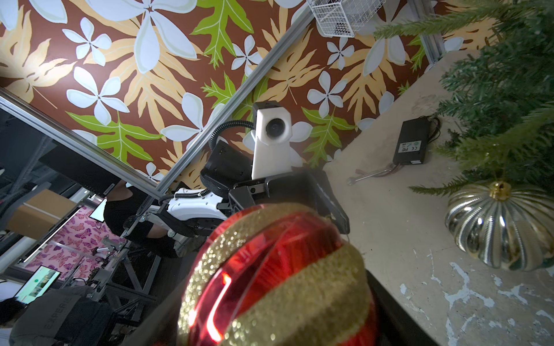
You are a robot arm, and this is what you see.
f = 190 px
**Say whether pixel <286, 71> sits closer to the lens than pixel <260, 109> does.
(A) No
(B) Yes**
(A)

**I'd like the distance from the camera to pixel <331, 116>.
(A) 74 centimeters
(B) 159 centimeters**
(A)

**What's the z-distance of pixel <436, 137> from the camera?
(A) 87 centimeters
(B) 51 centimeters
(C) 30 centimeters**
(B)

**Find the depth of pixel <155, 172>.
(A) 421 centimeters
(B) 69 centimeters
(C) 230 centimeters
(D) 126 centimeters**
(B)

